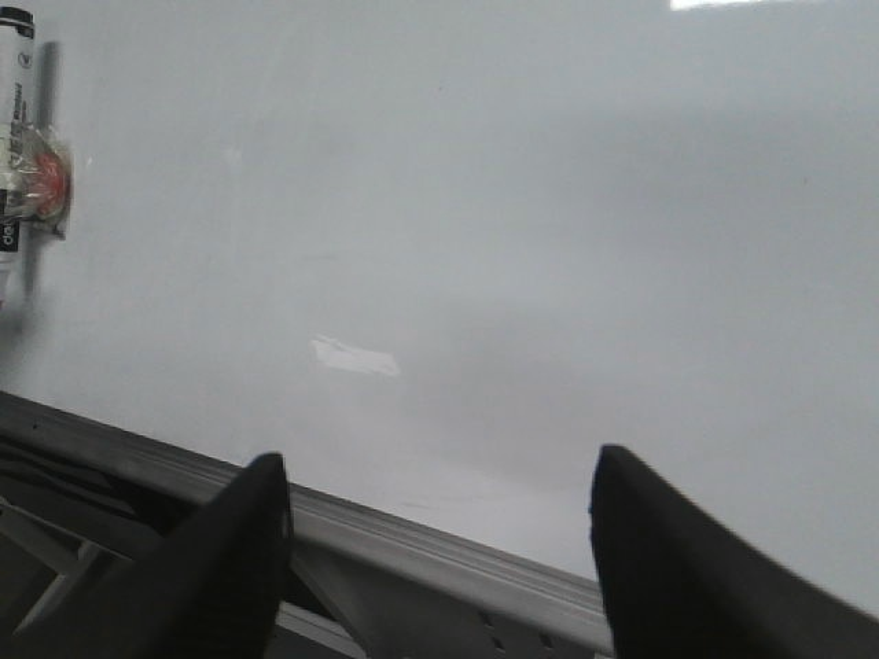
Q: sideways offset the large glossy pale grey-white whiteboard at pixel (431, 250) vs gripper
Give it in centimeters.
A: Left by 0.3 cm
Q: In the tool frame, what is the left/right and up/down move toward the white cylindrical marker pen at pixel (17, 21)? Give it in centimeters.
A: Left by 19.7 cm; up by 8.9 cm
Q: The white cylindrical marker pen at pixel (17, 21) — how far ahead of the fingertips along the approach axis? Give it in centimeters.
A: Roughly 24.9 cm
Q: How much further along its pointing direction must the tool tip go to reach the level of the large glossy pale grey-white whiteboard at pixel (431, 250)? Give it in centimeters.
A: Roughly 13.7 cm
